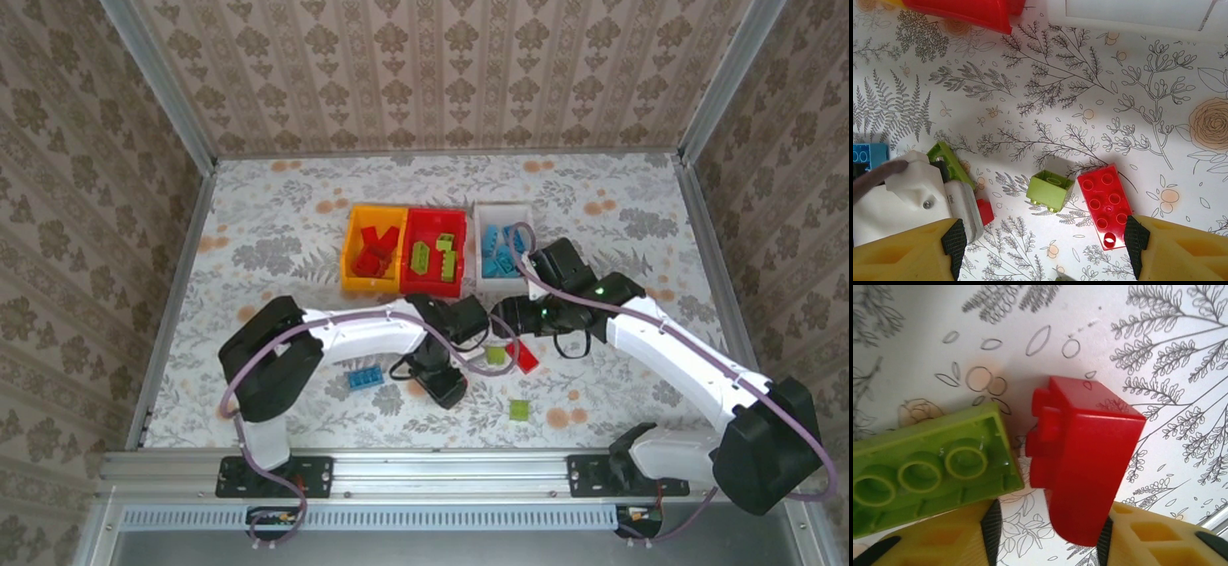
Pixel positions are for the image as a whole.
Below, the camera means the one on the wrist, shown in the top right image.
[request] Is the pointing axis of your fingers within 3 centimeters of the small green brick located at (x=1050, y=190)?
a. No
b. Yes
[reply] a. No
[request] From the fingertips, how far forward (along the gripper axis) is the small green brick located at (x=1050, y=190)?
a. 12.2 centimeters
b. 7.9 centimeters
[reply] b. 7.9 centimeters
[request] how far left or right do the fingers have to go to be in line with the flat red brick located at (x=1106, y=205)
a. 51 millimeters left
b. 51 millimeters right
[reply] b. 51 millimeters right
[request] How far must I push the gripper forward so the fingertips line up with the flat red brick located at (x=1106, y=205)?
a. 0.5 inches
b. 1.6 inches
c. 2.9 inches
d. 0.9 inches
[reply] c. 2.9 inches
